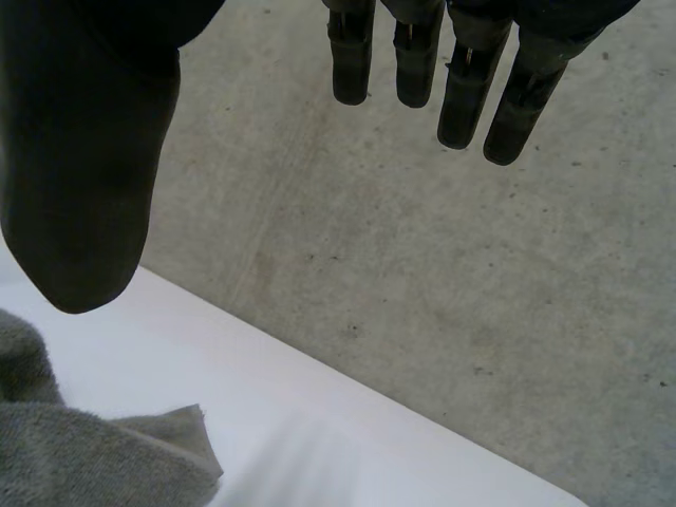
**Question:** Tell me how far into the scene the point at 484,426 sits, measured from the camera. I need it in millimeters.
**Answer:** About 645 millimeters.

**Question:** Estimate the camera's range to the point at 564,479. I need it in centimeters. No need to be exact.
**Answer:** It's 63 centimeters away.

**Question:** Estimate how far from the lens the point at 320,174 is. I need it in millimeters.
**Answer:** 671 millimeters from the camera.

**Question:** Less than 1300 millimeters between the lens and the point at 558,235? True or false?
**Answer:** True.

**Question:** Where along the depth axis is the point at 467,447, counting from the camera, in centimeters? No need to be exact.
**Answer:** Roughly 63 centimeters.

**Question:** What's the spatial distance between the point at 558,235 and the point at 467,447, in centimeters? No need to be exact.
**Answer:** 35 centimeters or so.

